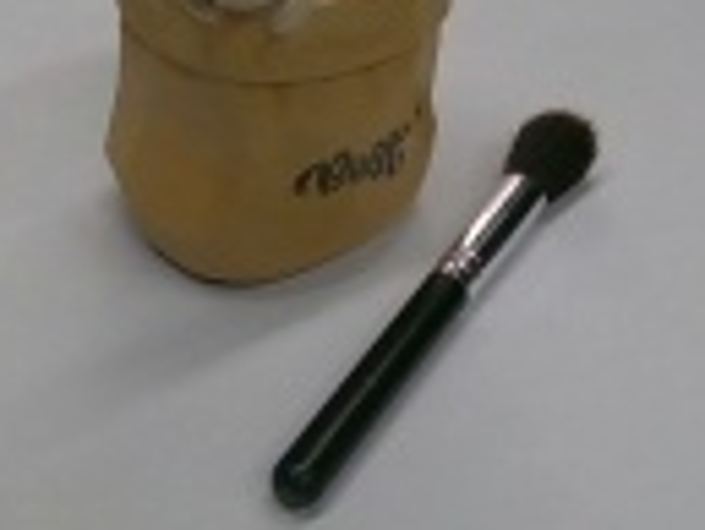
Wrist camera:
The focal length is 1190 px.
(1) does the surface at (101, 254) exceed 70 centimeters in distance from the camera
Solution: no
(2) what is distance between the surface at (696, 428) and the tan pot seen at (275, 112)
Solution: ~12.0 centimeters
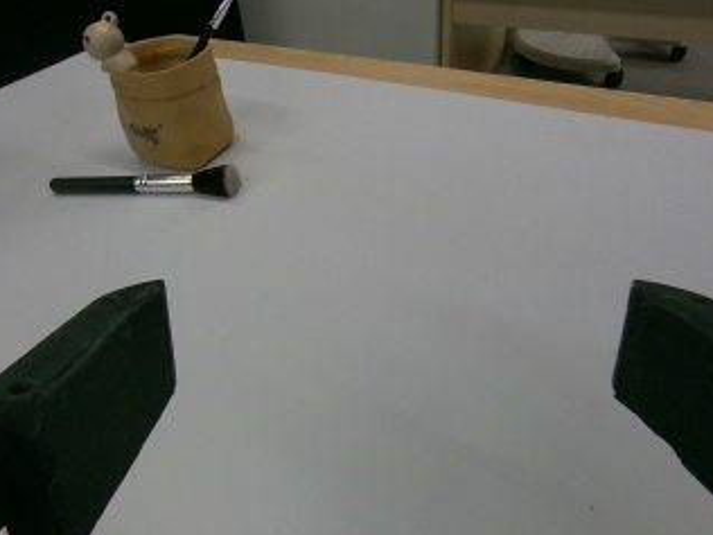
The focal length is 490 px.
(3) does the black makeup brush seen at (143, 183) exceed 60 centimeters in distance from the camera
Solution: no
(4) what is distance between the black makeup brush seen at (143, 183) and the tan pouch seen at (177, 104)
Solution: ~6.1 centimeters
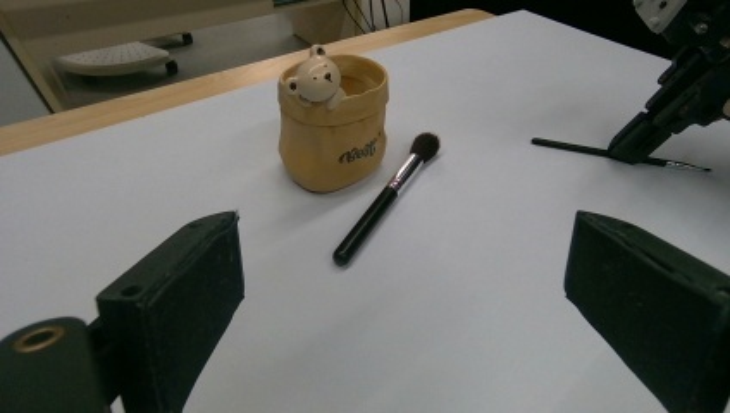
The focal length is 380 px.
(5) does the tan fabric pouch seen at (334, 129) exceed 20 centimeters in distance from the camera
Solution: yes
(6) what is distance between the surface at (494, 267) and the tan fabric pouch seen at (334, 129)
Solution: ~13.9 centimeters
